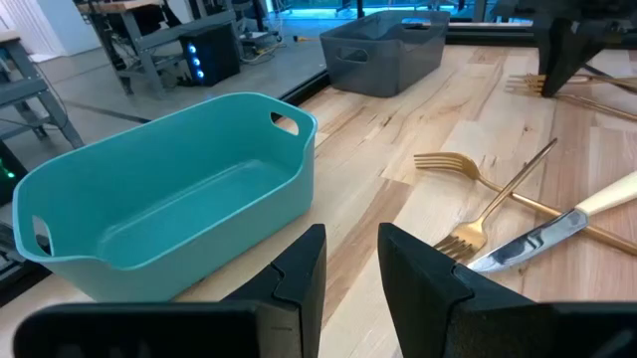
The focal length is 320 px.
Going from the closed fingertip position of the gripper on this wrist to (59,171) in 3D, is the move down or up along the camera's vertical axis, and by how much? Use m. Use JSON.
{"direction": "up", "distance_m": 0.027}

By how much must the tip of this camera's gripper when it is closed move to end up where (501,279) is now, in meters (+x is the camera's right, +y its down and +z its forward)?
(0.109, 0.046, 0.104)

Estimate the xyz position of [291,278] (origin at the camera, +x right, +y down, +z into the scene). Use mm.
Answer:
(-6, 20, 67)

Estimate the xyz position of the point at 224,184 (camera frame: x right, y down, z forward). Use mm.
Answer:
(-102, 2, 337)

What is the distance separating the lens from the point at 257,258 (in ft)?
0.84

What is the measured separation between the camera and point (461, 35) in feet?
2.08

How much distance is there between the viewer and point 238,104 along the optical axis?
329 mm

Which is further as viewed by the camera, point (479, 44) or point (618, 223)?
point (479, 44)

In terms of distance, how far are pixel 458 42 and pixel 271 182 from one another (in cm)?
53.2

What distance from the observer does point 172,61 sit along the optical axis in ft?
10.30

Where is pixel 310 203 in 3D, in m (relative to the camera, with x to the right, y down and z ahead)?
(-0.010, 0.019, 0.284)

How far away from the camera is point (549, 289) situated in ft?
0.67

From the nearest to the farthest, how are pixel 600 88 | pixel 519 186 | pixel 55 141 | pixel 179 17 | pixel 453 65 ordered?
1. pixel 519 186
2. pixel 600 88
3. pixel 453 65
4. pixel 55 141
5. pixel 179 17

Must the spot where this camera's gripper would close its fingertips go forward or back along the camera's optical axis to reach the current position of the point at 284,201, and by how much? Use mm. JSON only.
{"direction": "forward", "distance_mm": 142}

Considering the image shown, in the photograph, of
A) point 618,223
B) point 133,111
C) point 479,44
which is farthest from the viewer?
point 133,111

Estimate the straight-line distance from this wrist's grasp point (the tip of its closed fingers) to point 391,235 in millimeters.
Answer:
19

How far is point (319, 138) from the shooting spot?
39.9cm

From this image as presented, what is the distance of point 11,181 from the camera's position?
6.216ft

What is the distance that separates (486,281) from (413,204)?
8.72 inches

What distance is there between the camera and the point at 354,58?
0.46 meters

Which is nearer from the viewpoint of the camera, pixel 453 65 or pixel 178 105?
pixel 453 65

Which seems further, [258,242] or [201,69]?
[201,69]

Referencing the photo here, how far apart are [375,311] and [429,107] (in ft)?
1.01

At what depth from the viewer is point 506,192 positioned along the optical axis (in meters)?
0.27

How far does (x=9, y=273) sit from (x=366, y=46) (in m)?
0.44

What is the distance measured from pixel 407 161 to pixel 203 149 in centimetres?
21.1

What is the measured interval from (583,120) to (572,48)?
3.22 inches
